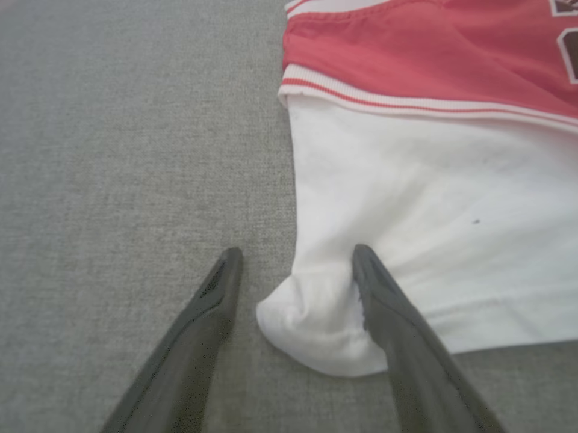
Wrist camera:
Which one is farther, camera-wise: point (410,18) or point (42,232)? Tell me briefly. Point (410,18) is more distant.
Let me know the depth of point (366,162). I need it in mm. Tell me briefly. 112 millimetres or so.
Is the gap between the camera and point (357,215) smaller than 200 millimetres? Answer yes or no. Yes.
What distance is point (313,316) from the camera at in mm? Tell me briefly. Estimated at 88 millimetres.
